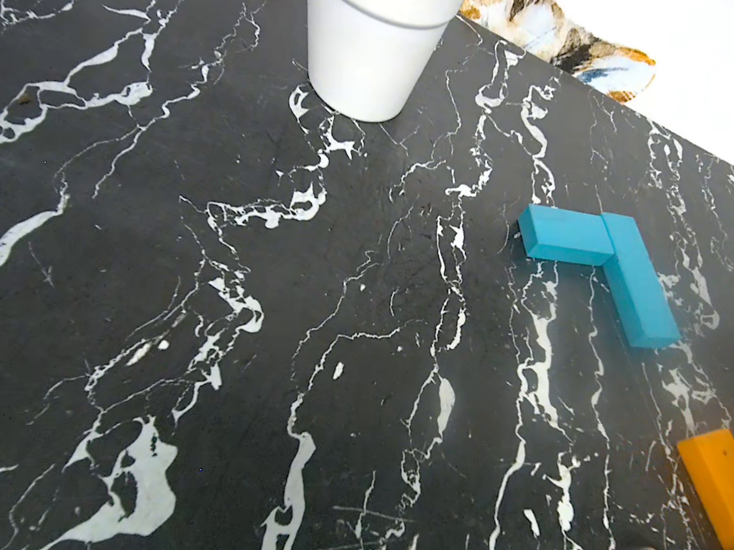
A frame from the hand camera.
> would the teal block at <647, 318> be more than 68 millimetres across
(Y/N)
N
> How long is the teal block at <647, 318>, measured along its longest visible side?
90 millimetres, roughly.
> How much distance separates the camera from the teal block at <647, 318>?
I'd estimate 264 millimetres.
